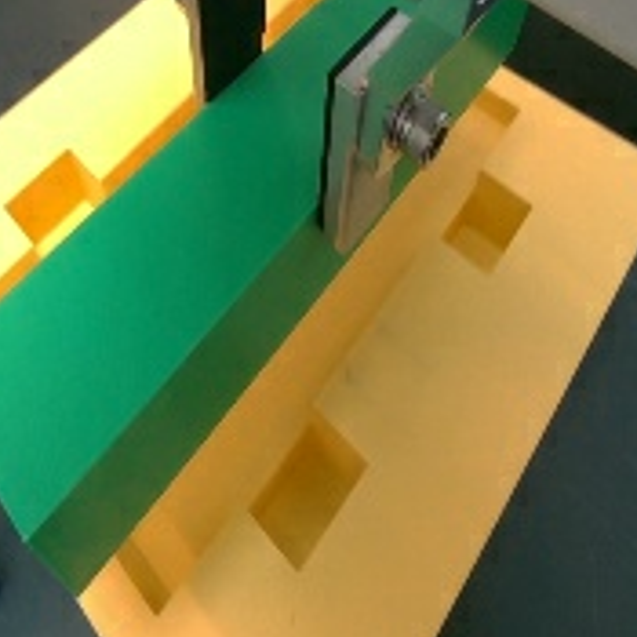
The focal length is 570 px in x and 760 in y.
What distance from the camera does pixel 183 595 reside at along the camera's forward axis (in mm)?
160

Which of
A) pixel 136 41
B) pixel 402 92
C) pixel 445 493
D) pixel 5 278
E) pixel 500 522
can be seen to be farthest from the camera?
pixel 136 41

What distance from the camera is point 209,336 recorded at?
117mm

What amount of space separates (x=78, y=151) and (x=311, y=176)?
0.138m

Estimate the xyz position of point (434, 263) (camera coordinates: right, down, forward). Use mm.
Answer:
(41, -15, 209)

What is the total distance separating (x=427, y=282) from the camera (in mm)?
205

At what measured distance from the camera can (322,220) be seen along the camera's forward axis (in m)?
0.137

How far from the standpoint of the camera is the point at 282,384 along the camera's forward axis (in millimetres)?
200

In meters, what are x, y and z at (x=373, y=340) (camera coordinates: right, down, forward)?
(0.018, 0.005, 0.195)

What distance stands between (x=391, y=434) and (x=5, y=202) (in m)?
0.165

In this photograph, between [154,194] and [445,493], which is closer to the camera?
[154,194]

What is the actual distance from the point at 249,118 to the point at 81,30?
0.263 meters

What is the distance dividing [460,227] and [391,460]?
102 millimetres

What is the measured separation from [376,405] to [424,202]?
0.079 m

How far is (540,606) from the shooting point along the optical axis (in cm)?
21.7

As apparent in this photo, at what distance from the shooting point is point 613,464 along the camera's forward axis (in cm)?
24.0

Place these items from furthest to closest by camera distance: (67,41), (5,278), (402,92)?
(67,41) > (5,278) > (402,92)

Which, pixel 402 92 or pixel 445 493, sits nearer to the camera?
pixel 402 92

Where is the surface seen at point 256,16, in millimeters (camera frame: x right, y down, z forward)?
(-16, -58, 142)

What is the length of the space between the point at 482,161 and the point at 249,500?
14.5 cm

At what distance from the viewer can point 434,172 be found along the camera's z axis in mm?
242

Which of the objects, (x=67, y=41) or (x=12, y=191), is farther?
(x=67, y=41)

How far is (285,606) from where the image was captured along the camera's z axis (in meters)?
0.160
